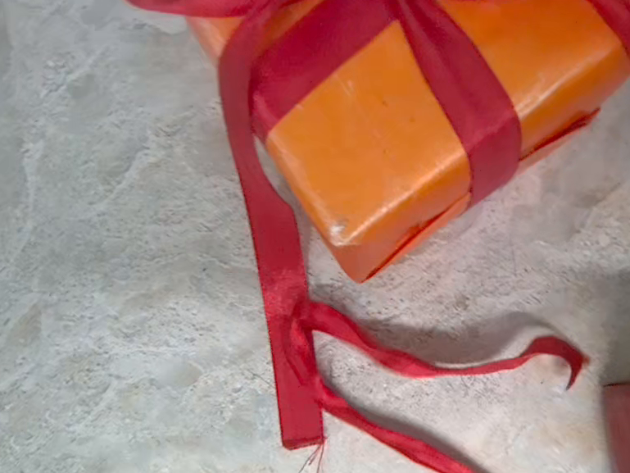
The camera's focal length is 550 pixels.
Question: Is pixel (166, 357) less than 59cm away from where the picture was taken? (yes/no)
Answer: yes

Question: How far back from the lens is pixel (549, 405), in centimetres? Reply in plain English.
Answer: Depth: 22.2cm.

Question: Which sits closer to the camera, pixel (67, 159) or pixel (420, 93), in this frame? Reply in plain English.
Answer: Pixel (420, 93) is closer.

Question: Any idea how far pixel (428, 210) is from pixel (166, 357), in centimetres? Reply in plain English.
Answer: ~14.4cm

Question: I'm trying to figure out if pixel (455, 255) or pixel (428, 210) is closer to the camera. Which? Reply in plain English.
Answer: That's pixel (428, 210).

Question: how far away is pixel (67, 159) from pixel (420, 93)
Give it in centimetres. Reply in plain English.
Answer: 18.9cm

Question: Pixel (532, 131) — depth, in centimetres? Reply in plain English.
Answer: Approximately 17.7cm.

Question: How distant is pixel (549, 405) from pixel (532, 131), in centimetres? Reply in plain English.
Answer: Close to 11.6cm.

